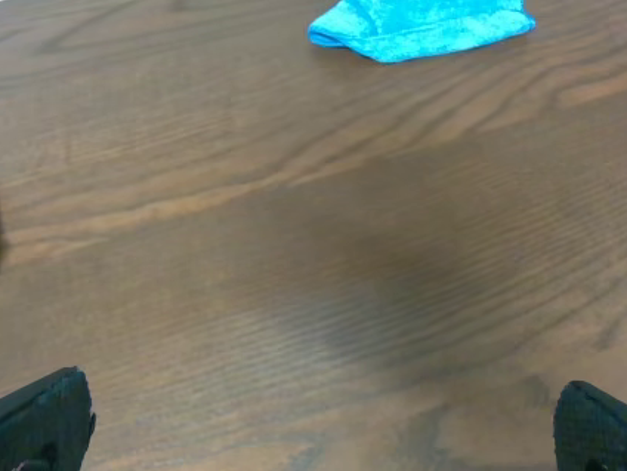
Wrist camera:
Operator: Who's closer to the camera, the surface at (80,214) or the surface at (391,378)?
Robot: surface at (391,378)
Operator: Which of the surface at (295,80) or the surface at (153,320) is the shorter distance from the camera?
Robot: surface at (153,320)
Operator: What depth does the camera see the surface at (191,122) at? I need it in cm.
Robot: 40.7
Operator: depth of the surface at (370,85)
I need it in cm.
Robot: 40.8
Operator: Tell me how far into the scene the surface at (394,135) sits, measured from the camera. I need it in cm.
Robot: 37.9
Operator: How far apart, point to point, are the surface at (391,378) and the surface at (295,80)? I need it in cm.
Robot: 26.5
